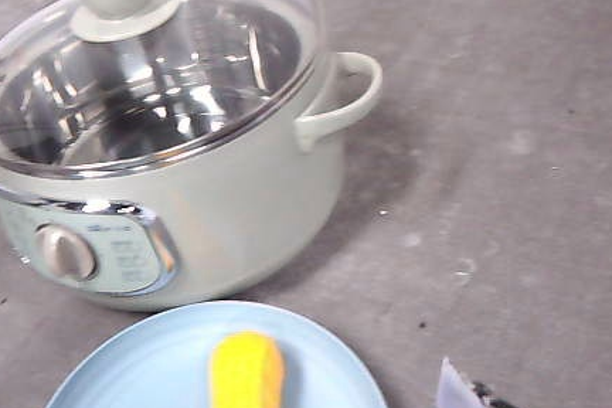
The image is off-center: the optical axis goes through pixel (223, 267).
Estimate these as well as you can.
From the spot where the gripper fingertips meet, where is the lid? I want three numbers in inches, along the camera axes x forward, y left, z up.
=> 14.2, 2.3, 7.1
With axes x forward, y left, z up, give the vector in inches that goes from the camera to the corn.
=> 13.9, -0.5, -2.1
